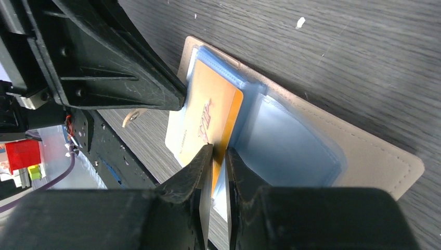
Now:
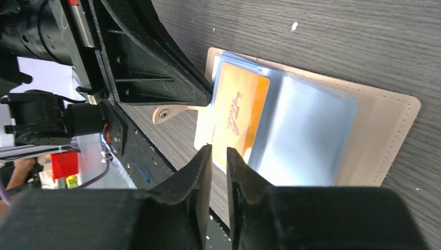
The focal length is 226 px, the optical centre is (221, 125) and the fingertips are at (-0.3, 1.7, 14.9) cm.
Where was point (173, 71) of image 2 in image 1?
[137, 68]
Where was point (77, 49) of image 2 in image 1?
[0, 36]
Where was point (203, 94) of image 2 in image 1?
[175, 96]
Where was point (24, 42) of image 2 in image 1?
out of view
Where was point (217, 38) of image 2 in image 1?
[199, 27]
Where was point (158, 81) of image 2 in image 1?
[119, 80]
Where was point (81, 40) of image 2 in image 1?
[5, 23]
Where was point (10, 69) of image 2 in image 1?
out of view
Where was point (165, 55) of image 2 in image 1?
[126, 48]
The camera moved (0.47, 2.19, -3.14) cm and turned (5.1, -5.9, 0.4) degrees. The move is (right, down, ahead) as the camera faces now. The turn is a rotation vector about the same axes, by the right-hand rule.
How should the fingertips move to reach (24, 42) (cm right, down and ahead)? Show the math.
Match in image 1: out of view, so can't triangulate
Estimated depth ≈ 18.9 cm
Right of the camera ≈ -16.7 cm
Down from the camera ≈ -7.0 cm
Offset = (right, down, depth) − fingertips = (-16.7, -7.0, 18.9) − (-0.3, 1.7, 14.9) = (-16.4, -8.7, 4.0) cm
Between the fingers? no
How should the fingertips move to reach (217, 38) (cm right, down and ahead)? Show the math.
Match in image 1: (199, 27)
Lens distortion: small
Without the rotation = (199, 27) rotated by (-5.1, 5.9, -0.4) degrees = (222, 51)
Shift in y = 51 − 38 = 13 px
Pixels from centre = 51 − 125 = -74 px
Depth = (focal length × move down − pixels from centre × move ahead) / shift = (226 × 2.19 − (-74) × (-3.14)) / 13 = (494.94 − 232.36) / 13 = 262.58 / 13 = 20.2 cm
Right of the camera = (x − centre x) × depth / focal length = (217 − 221) × 20.2 / 226 = -0.4 cm
Down from the camera = (y − centre y) × depth / focal length = (38 − 125) × 20.2 / 226 = -7.8 cm
Offset = (right, down, depth) − fingertips = (-0.4, -7.8, 20.2) − (-0.3, 1.7, 14.9) = (-0.1, -9.5, 5.3) cm
Between the fingers? no
